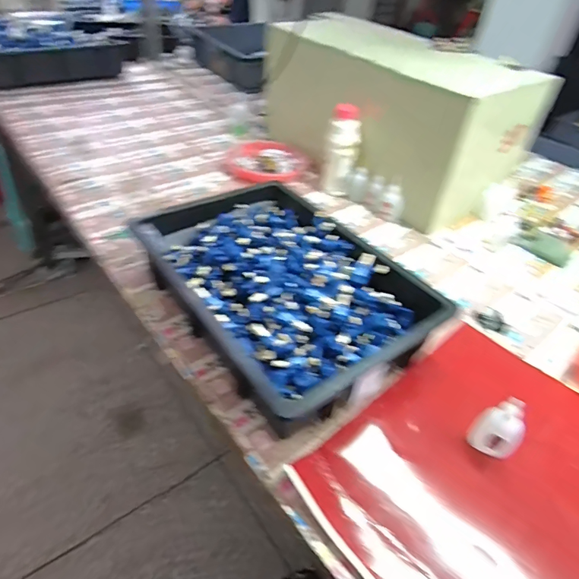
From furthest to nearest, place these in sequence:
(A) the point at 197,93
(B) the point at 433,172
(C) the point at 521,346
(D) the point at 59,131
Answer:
(A) the point at 197,93 > (D) the point at 59,131 > (B) the point at 433,172 > (C) the point at 521,346

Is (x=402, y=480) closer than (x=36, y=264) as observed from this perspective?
Yes

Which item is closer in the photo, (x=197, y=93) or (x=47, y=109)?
(x=47, y=109)

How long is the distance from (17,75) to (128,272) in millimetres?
1056

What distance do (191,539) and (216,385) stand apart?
695 millimetres

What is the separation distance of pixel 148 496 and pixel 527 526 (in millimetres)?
923

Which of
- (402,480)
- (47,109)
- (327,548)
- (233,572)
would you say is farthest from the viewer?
(47,109)

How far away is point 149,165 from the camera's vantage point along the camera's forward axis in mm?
1035

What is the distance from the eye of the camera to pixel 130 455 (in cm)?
117.0

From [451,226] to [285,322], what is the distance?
495 mm

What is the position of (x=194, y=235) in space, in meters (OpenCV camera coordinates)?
(-0.167, -0.094, 0.747)

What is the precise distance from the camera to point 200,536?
1046mm

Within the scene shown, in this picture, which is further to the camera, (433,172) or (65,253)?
(65,253)

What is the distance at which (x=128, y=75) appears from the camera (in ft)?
4.948

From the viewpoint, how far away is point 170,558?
100.9cm

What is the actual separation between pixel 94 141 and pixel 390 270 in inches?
35.27

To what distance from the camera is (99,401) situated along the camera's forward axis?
1298 mm

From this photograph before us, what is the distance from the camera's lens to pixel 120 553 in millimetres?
1004

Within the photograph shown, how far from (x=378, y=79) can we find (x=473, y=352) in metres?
0.567

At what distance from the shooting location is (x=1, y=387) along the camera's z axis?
1341 millimetres

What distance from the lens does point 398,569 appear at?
399 mm

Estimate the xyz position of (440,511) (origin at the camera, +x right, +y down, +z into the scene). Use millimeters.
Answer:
(168, 247, 472)

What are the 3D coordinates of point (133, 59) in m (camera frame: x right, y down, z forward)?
(-0.576, -0.848, 1.564)
